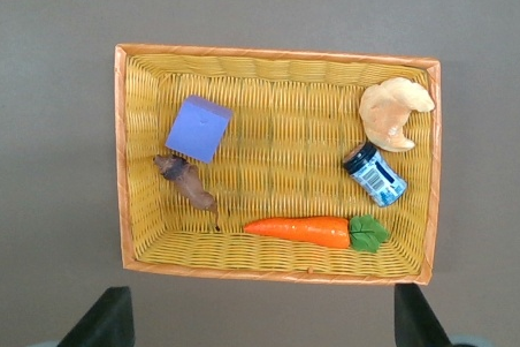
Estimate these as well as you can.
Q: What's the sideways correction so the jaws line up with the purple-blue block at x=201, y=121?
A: Roughly 0.097 metres to the left.
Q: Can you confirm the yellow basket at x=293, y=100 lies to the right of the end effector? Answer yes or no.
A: Yes
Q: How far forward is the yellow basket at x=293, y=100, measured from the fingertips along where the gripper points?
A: 0.431 metres in the pointing direction.
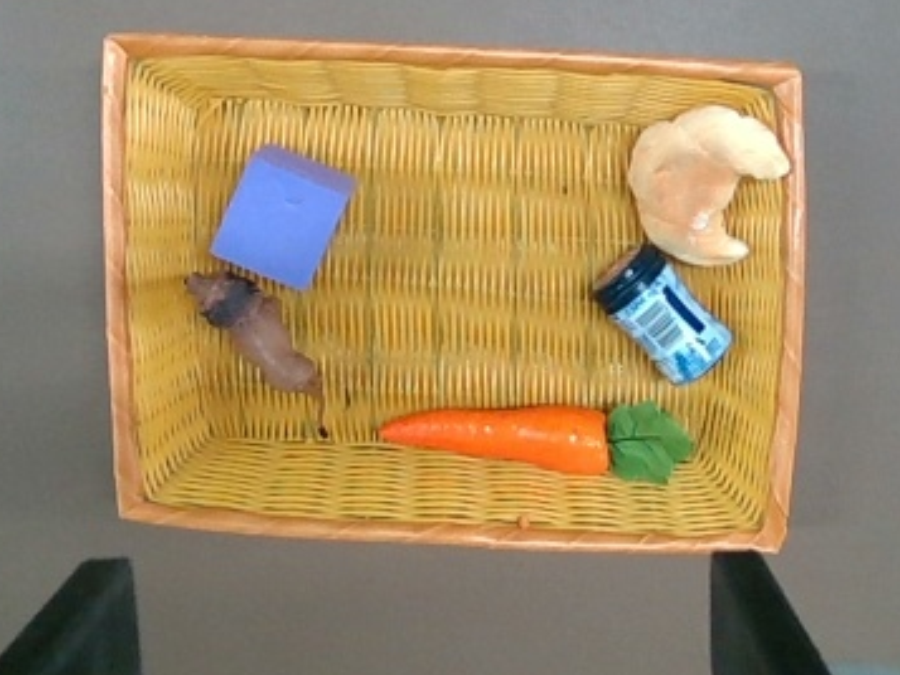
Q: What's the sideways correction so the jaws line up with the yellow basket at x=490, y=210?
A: Roughly 0.013 metres to the right.
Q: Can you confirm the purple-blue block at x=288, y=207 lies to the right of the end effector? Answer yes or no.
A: No
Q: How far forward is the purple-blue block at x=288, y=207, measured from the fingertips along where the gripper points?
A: 0.383 metres in the pointing direction.
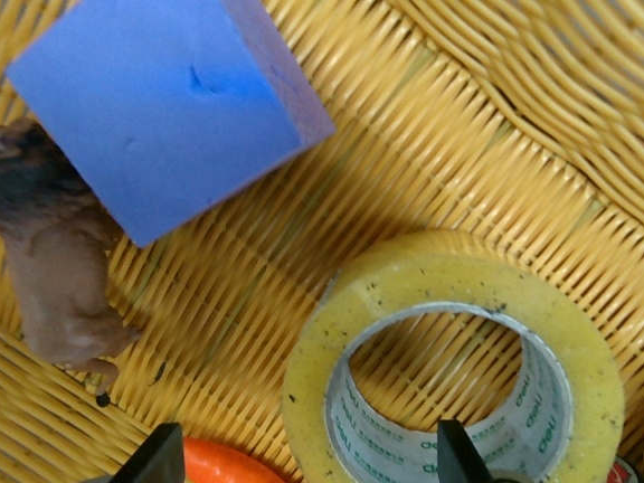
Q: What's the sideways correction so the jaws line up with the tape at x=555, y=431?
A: Roughly 0.080 metres to the right.
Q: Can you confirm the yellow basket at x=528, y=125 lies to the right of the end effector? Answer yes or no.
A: Yes
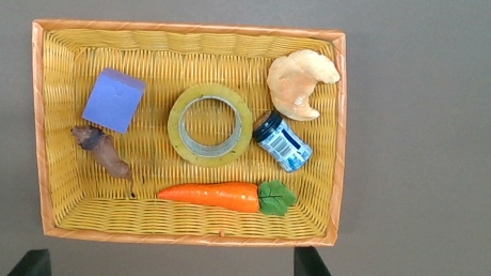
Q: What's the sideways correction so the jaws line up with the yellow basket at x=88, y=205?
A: Roughly 0.143 metres to the left.
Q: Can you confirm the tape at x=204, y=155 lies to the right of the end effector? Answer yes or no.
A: Yes
